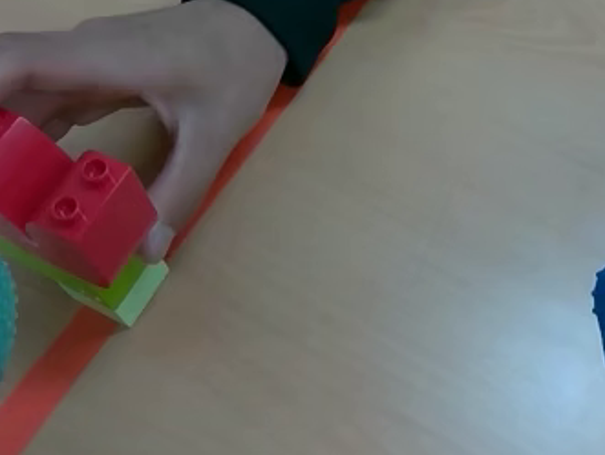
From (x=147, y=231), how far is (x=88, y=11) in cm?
19.2

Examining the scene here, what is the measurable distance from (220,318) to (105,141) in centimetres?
11.8

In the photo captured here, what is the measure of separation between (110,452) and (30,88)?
0.150 m

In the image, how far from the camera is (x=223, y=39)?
0.318 metres

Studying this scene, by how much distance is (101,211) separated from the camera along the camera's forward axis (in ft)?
0.837

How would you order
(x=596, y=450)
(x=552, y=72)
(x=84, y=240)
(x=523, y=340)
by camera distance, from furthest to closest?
1. (x=552, y=72)
2. (x=523, y=340)
3. (x=596, y=450)
4. (x=84, y=240)

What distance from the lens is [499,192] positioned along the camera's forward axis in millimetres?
343

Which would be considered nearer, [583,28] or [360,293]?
[360,293]

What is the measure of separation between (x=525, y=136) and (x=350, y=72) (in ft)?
0.324

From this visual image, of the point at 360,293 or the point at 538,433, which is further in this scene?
the point at 360,293

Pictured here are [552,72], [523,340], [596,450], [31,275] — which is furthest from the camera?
[552,72]

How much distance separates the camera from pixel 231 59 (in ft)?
1.044

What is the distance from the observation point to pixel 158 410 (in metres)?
0.310

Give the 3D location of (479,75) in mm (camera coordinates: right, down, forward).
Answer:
(94, -81, 377)

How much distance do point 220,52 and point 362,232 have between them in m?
0.103

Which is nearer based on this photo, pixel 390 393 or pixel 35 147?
pixel 35 147

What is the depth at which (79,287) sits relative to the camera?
12.15 inches

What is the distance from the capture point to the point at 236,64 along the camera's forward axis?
0.319 metres

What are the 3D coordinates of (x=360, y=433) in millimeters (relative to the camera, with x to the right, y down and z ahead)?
(25, 87, 296)

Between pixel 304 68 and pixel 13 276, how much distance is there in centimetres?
17.0

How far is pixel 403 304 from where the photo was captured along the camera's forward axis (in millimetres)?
321

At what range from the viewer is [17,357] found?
12.91 inches

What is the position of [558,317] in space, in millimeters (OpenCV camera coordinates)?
(115, 40, 311)
